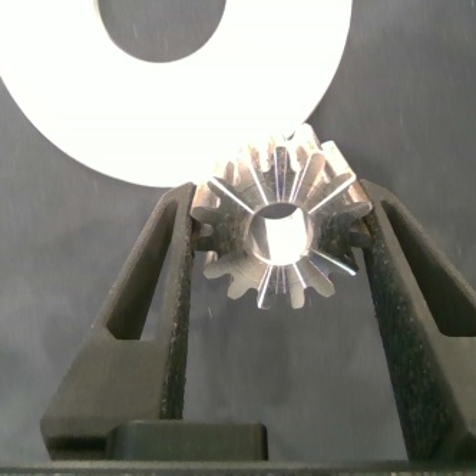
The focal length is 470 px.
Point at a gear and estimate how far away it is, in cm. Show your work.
Location: (280, 202)
Edges: (209, 250), (363, 192)
Size in the image = sqrt((363 - 209)^2 + (250 - 192)^2) = 165 px
Real size: about 3.8 cm
Depth = focal length * real size / size in the image = 470 * 3.8 / 165 = 10.8 cm
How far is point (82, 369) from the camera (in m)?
0.071
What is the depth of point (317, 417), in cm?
22.1
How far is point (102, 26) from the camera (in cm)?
17.5
